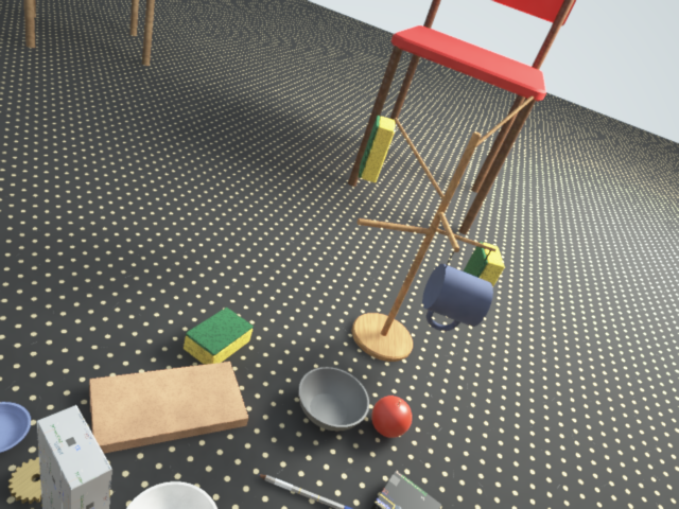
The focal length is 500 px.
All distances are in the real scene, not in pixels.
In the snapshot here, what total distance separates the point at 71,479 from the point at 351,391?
476mm

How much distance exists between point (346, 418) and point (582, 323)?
79.4 centimetres

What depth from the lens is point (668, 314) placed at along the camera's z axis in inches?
58.76

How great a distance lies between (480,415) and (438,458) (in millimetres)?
151

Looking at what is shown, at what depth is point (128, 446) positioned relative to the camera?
67.6 cm

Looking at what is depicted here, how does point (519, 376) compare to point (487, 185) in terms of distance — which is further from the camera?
point (487, 185)

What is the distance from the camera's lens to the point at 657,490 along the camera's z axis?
90.0cm

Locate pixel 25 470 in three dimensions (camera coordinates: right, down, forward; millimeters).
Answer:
(-386, 266, 611)

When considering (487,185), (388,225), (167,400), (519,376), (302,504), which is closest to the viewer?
(302,504)

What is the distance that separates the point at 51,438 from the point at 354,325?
0.610m

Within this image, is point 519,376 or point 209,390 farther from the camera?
point 519,376

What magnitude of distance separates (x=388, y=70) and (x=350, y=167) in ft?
1.296

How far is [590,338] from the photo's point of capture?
1.252 m

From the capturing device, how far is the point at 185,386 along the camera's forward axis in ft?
2.501

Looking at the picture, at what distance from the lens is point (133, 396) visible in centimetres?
72.3

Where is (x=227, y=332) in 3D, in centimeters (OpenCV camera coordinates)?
(-19.3, 13.4, 85.4)

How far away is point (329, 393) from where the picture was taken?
854 mm

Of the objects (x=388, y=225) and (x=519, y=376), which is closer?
(x=388, y=225)

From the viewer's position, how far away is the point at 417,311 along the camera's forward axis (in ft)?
3.715

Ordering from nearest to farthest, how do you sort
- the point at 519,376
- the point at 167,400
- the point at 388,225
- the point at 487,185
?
1. the point at 167,400
2. the point at 388,225
3. the point at 519,376
4. the point at 487,185

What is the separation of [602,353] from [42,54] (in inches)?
77.71

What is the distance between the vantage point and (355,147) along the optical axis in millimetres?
1860

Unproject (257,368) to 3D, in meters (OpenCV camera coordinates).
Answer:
(-0.143, 0.198, 0.859)
